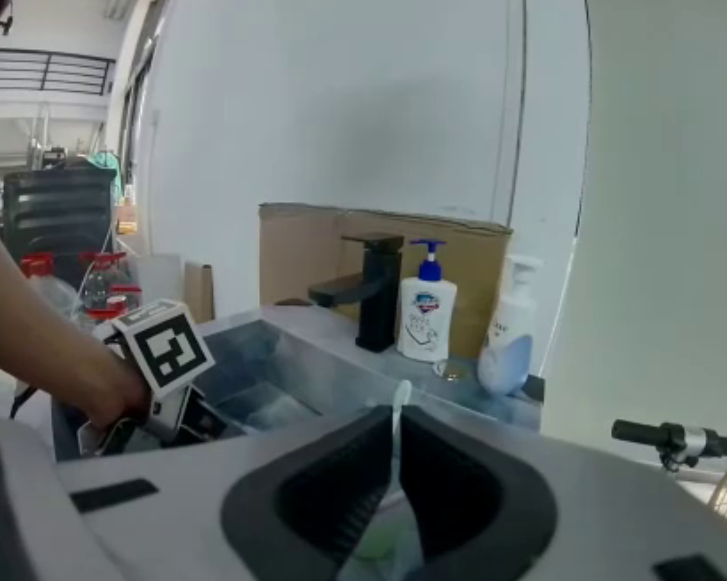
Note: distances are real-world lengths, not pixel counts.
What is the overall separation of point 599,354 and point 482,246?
1.423 feet

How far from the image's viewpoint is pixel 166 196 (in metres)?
1.22

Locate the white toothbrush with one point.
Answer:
(404,391)

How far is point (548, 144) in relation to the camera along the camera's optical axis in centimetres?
29.0

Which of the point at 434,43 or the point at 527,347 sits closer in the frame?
the point at 527,347

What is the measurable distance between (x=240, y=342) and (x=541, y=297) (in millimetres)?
489

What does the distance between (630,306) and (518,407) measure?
1.383 feet

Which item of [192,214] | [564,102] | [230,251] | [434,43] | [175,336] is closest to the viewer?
[175,336]

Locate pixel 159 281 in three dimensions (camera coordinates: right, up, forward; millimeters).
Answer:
(-840, 24, 982)

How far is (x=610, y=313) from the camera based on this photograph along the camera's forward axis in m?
0.44

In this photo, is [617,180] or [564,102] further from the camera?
[617,180]

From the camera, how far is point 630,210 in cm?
38.0

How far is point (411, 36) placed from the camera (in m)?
0.38

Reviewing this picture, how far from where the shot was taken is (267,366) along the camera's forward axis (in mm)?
507

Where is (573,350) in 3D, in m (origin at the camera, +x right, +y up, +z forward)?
(0.476, -0.148, 0.505)

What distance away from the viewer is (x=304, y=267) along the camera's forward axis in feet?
1.97

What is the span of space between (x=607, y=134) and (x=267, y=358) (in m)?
0.83

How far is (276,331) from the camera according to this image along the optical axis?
46.0cm
